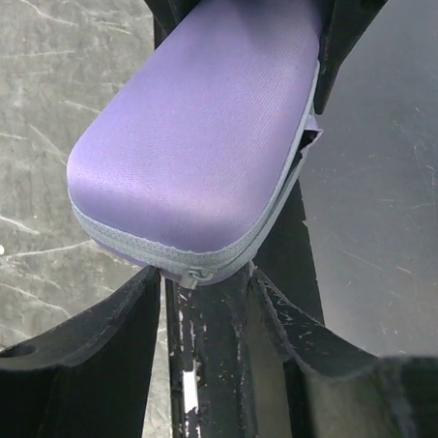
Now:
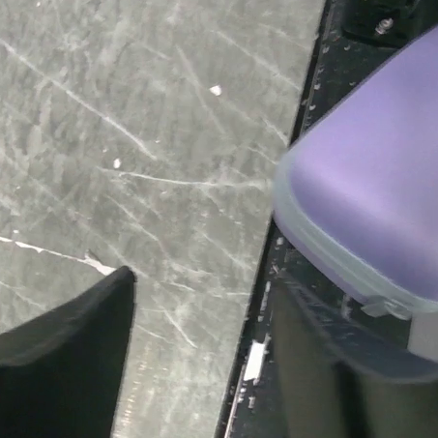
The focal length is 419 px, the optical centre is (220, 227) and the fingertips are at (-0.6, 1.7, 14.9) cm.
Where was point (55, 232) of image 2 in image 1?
out of view
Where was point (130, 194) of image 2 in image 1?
[22, 275]
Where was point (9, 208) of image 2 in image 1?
out of view
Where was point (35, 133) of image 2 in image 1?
out of view
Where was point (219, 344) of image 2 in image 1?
[151, 387]
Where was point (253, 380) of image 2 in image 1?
[194, 409]
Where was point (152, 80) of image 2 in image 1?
[14, 162]
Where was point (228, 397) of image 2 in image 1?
[179, 436]
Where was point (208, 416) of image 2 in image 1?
out of view
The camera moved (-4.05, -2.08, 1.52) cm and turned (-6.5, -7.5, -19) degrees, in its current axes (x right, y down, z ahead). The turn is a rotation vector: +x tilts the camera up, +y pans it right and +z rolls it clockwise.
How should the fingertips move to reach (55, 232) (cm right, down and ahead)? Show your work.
Match in image 1: out of view, so can't triangulate
Depth ≈ 33.2 cm
Right of the camera = (x - centre x) × depth / focal length = (55 - 220) × 33.2 / 419 = -13.1 cm
Down from the camera = (y - centre y) × depth / focal length = (232 - 227) × 33.2 / 419 = 0.4 cm
Offset = (right, down, depth) - fingertips = (-13.1, 0.4, 33.2) - (-0.6, 1.7, 14.9) = (-12.5, -1.3, 18.3) cm
Between the fingers? no
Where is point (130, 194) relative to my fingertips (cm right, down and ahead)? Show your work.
Match in image 1: (22, 275)
Lens distortion: small
Without the rotation = (22, 275) rotated by (6.5, 7.5, 19) degrees = (87, 172)
Parallax in x = 87 - 130 = -43 px
Pixels from centre = 87 - 220 = -133 px
Depth = (focal length × move right - pixels from centre × move ahead) / parallax = (419 × (-4.05) - (-133) × 1.52) / (-43) = (-1696.95 - (-202.16)) / (-43) = -1494.79 / (-43) = 34.8 cm
Right of the camera = (x - centre x) × depth / focal length = (130 - 220) × 34.8 / 419 = -7.5 cm
Down from the camera = (y - centre y) × depth / focal length = (194 - 227) × 34.8 / 419 = -2.7 cm
Offset = (right, down, depth) - fingertips = (-7.5, -2.7, 34.8) - (-0.6, 1.7, 14.9) = (-6.9, -4.4, 19.9) cm
Between the fingers? no
